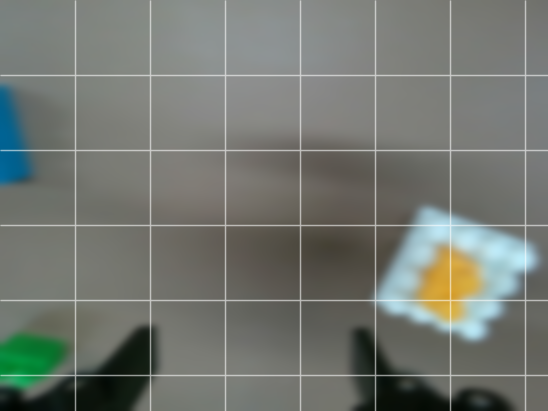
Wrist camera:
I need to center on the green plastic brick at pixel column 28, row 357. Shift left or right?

From what I can see, left.

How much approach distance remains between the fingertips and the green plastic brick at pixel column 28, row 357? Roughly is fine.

Roughly 23 cm.

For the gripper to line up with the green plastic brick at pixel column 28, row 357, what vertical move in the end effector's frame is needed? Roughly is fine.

About 14 cm down.

